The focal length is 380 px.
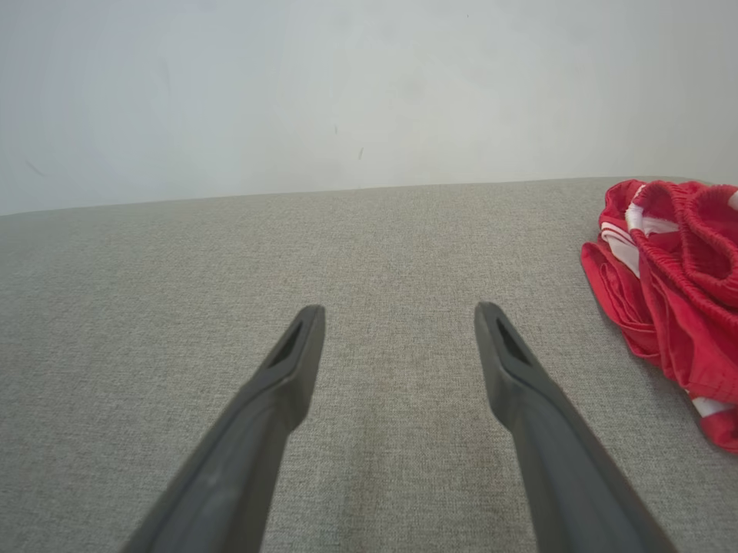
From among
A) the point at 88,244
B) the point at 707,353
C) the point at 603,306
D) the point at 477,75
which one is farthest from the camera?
the point at 477,75

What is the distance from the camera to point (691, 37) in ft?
1.381

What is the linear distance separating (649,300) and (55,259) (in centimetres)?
44.9

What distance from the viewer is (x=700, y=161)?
1.619 ft

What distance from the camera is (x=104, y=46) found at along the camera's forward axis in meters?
0.555

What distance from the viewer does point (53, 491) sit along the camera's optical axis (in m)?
0.185

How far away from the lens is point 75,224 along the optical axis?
409mm

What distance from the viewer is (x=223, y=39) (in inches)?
20.69

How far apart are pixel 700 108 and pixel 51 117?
96.5 centimetres

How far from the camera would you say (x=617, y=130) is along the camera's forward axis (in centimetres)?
49.6

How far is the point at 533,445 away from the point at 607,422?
12.9 cm

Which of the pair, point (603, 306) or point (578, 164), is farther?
point (578, 164)

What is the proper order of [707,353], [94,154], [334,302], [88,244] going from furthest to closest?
[94,154], [88,244], [334,302], [707,353]

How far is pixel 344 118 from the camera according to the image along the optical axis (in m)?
0.558

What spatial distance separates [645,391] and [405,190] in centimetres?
31.4

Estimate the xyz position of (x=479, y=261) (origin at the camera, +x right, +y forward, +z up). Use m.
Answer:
(0.080, 0.270, 0.011)

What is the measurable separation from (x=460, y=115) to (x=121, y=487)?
53.5 cm

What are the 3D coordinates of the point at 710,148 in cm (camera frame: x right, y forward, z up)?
(49.2, 48.1, 18.6)

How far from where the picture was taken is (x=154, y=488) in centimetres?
17.8

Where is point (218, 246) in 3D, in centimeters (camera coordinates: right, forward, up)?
(-12.6, 33.4, 2.5)

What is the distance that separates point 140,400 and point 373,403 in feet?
0.420

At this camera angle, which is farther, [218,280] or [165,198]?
[165,198]

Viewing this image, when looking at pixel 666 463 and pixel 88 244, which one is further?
pixel 88 244
